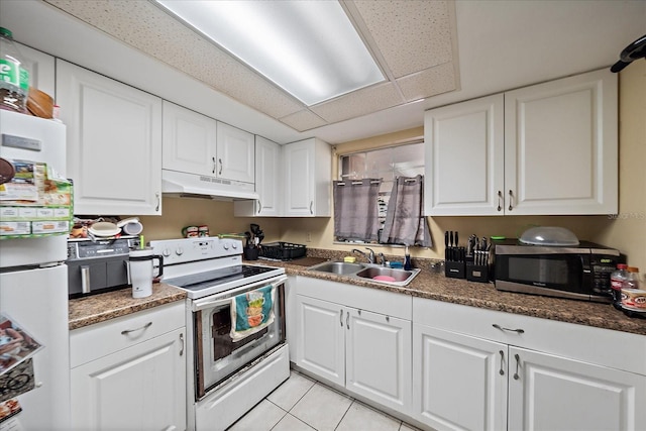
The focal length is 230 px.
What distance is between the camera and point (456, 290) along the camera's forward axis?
4.68ft

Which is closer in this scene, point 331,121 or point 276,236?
point 331,121

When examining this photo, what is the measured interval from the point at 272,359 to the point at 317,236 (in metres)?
1.31

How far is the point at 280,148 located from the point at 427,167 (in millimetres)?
1563

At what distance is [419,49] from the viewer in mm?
1136

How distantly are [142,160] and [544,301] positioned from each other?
8.22 ft

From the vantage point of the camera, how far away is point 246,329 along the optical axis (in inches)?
61.5

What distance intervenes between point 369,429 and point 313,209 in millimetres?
1740

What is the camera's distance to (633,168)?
115 centimetres

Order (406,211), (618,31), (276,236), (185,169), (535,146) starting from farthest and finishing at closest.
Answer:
1. (276,236)
2. (406,211)
3. (185,169)
4. (535,146)
5. (618,31)

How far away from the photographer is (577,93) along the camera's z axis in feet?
4.33

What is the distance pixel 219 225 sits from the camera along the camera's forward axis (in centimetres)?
234

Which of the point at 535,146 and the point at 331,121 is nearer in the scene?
the point at 535,146

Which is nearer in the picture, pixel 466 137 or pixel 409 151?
pixel 466 137

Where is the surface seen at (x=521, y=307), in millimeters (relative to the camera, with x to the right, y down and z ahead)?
(993, 460, 1165)

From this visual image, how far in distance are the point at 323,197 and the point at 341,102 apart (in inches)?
41.9

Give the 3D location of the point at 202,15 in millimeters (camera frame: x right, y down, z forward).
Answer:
(-500, -829, 965)

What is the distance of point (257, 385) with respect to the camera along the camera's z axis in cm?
168

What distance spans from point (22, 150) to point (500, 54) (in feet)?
6.58

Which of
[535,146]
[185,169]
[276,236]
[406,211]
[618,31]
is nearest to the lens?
[618,31]

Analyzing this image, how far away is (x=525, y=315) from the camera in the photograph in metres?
1.17

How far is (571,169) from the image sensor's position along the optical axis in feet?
4.43

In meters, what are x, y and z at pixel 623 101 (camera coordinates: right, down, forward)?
(1.57, -0.60, 1.22)
